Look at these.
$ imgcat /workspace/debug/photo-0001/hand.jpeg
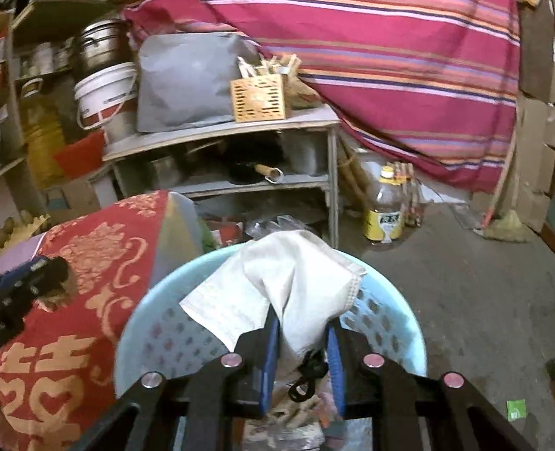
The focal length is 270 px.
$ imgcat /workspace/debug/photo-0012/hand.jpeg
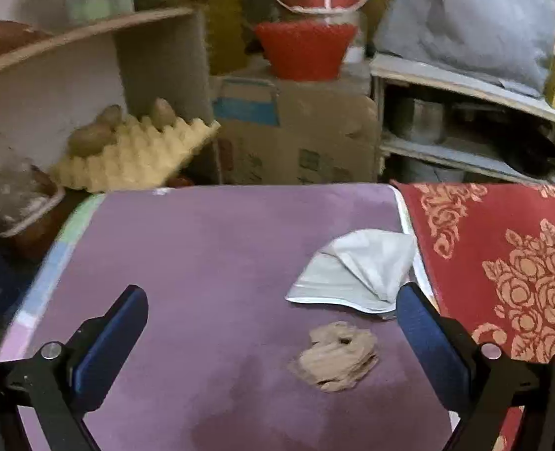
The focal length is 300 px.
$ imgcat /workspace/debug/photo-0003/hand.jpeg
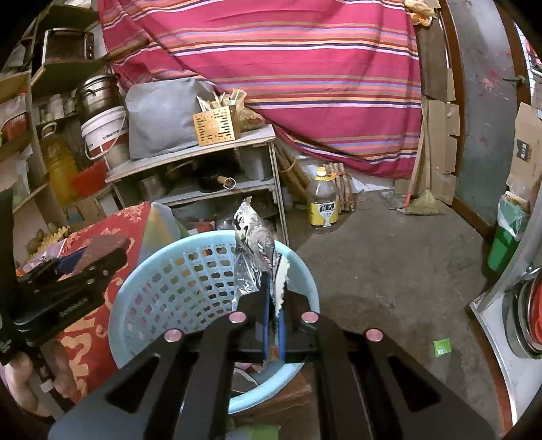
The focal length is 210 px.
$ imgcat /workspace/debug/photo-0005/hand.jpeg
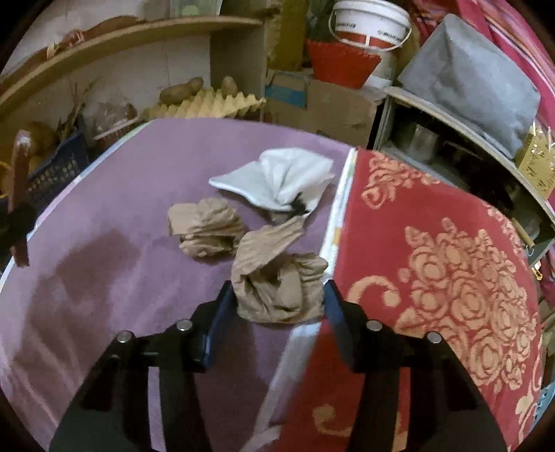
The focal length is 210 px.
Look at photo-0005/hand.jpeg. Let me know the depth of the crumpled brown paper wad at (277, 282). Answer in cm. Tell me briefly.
About 11.4 cm from the camera.
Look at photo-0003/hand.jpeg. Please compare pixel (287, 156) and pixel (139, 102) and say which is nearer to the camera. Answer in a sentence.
Pixel (139, 102) is closer.
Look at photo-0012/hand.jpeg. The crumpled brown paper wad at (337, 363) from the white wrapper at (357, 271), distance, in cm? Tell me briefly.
Just about 7.7 cm.
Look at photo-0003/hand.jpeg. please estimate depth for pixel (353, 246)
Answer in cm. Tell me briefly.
Approximately 95.7 cm.
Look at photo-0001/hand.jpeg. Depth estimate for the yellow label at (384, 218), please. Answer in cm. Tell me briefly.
94.0 cm.
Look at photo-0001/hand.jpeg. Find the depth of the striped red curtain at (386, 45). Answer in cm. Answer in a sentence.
Its depth is about 78.3 cm.
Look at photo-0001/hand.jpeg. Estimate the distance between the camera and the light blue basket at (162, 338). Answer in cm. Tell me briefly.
Depth: 23.2 cm.
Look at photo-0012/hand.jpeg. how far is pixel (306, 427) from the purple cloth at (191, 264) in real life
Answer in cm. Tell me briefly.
About 16.4 cm.
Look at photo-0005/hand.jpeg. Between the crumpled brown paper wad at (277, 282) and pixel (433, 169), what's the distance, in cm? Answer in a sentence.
I get 71.8 cm.
